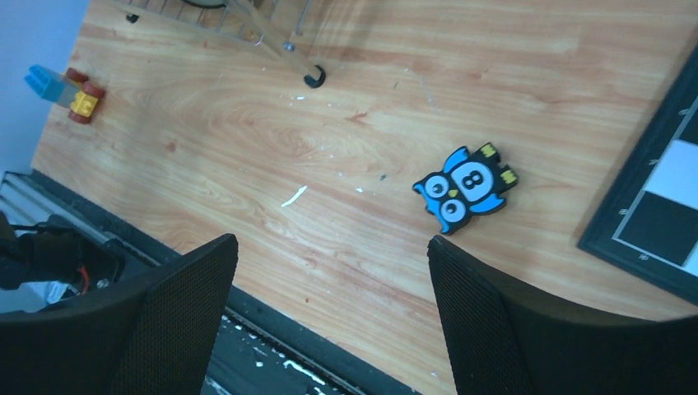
I need to know whether the blue owl block at <461, 189> is less than 100 mm from the hand's fingertips. (yes/no) Answer: no
I need to know whether the black strip at <282, 336> is less than 300 mm from the hand's fingertips. (yes/no) Answer: yes
